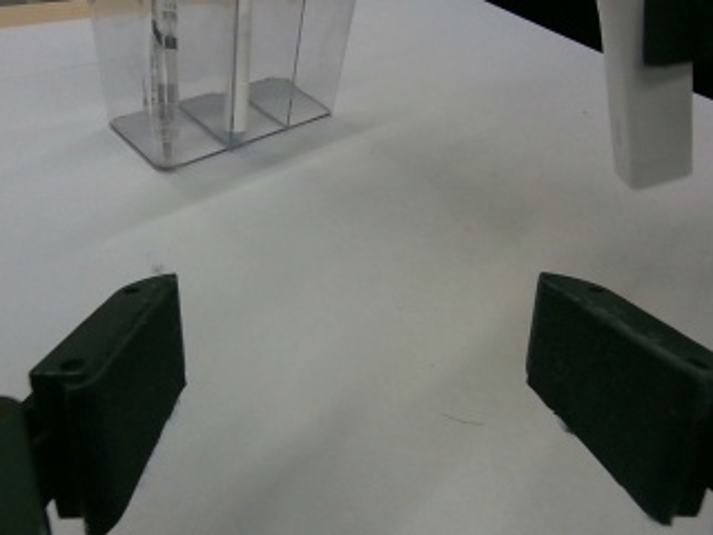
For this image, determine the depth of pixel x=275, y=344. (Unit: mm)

181 mm

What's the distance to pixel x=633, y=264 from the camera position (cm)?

26.6 cm

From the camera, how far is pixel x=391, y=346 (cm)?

19.2 cm

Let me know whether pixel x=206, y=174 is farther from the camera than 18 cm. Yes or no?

yes

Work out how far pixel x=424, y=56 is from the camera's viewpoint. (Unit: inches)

16.4 in

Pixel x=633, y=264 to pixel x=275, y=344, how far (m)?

0.198 m

